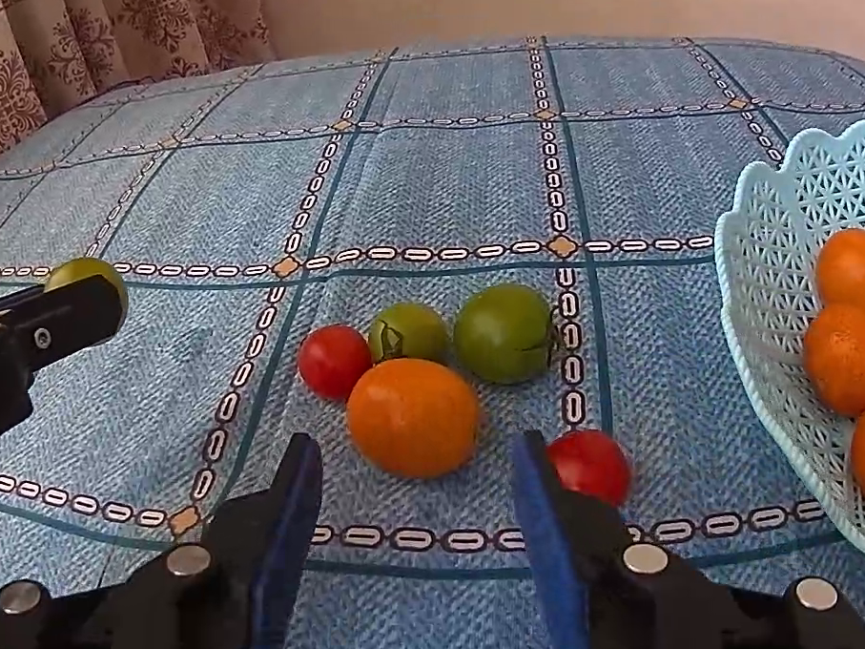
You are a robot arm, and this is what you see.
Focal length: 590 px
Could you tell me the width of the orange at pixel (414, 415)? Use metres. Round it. The orange at pixel (414, 415): about 0.04 m.
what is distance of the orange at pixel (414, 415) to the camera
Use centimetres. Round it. It's 17 cm away.
